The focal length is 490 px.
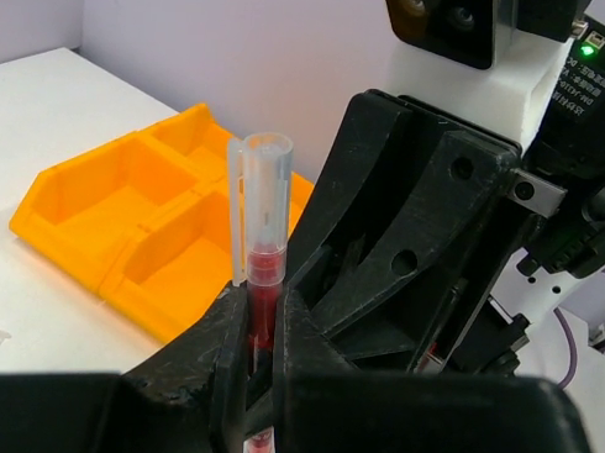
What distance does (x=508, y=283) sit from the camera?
453 millimetres

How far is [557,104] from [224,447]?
0.199m

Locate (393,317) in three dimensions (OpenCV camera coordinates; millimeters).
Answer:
(33, 33, 177)

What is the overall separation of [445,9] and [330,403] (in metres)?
0.150

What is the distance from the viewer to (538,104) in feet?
0.542

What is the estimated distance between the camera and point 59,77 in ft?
2.460

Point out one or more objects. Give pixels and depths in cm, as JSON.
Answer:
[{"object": "tray", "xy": [87, 207], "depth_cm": 55.8}, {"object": "thin red pen", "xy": [263, 228], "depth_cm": 12.1}]

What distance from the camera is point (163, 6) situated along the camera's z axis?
769mm

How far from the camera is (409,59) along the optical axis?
0.590ft

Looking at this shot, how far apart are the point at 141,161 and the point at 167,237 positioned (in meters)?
0.131

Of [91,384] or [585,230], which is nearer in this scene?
[91,384]

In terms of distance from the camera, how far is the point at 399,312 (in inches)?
6.92

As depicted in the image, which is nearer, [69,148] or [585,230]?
[585,230]

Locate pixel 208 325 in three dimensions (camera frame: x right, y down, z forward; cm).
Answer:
(-2.1, 2.2, 10.5)

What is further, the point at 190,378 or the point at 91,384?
the point at 190,378

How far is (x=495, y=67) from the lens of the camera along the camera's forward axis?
0.163m

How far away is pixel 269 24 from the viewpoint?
72.3 centimetres

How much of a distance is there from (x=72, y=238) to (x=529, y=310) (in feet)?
1.443
